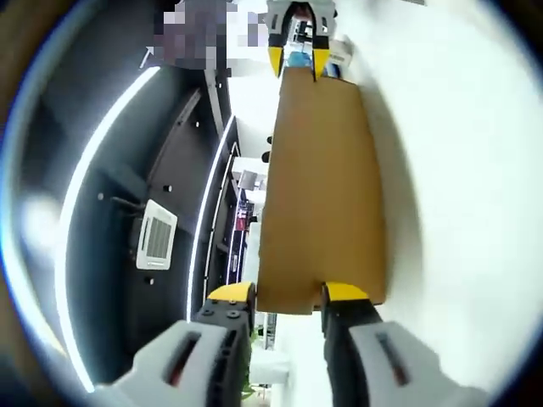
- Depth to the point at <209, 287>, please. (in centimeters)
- Maybe 466.0 centimeters.
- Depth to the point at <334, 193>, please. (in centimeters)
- Maybe 14.2 centimeters.
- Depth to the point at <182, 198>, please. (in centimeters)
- Maybe 325.4 centimeters.
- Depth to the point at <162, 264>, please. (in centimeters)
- Maybe 220.4 centimeters.
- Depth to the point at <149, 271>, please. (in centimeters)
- Maybe 203.9 centimeters.
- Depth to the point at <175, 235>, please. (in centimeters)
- Maybe 294.7 centimeters.
